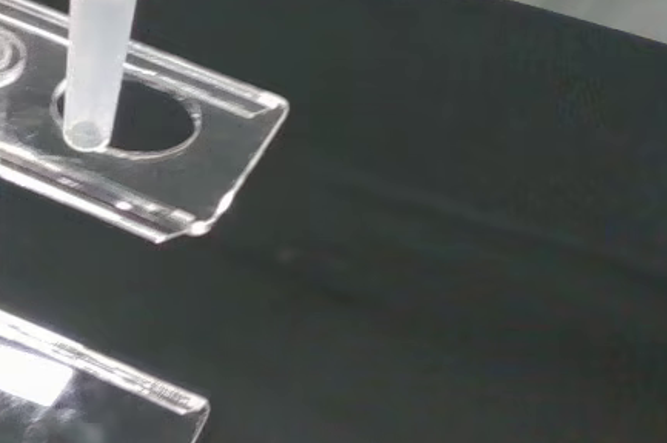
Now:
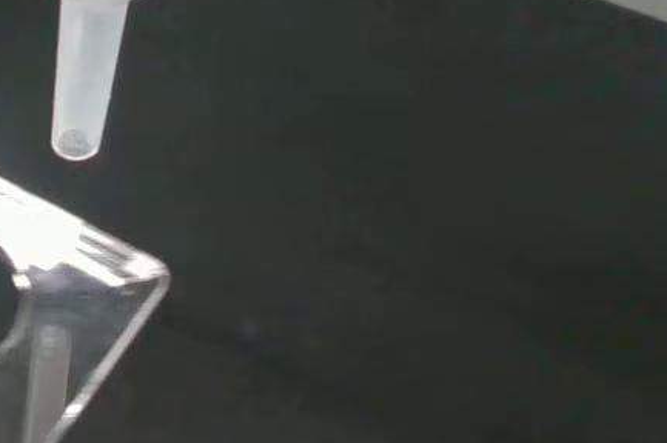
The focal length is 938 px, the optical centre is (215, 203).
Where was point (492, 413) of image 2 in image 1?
[489, 311]
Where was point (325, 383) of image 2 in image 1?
[353, 291]
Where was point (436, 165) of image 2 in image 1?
[422, 134]
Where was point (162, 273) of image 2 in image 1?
[284, 103]
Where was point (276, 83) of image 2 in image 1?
[281, 75]
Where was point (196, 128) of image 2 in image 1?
hidden
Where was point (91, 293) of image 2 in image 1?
[239, 115]
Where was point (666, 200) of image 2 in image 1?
[612, 159]
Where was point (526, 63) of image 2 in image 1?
[485, 59]
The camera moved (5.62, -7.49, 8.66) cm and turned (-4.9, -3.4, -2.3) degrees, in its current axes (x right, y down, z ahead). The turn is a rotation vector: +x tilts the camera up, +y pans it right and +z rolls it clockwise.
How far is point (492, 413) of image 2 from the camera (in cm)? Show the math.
In image 1: (489, 311)
Lens distortion: small
With the camera's turn undone = (489, 311) rotated by (4.9, 3.4, 2.3) degrees = (545, 244)
Parallax in y = 244 - 413 = -169 px
Pixels from centre = 244 - 203 = 41 px
Depth = (focal length · move down - pixels from centre · move ahead) / parallax = (938 · (-7.49) - 41 · 8.66) / (-169) = (-7025.62 - 355.06) / (-169) = -7380.68 / (-169) = 43.7 cm
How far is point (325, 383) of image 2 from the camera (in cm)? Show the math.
In image 1: (353, 291)
Lens distortion: small
With the camera's turn undone = (353, 291) rotated by (4.9, 3.4, 2.3) degrees = (408, 218)
Parallax in y = 218 - 383 = -165 px
Pixels from centre = 218 - 203 = 15 px
Depth = (focal length · move down - pixels from centre · move ahead) / parallax = (938 · (-7.49) - 15 · 8.66) / (-165) = (-7025.62 - 129.9) / (-165) = -7155.52 / (-165) = 43.4 cm
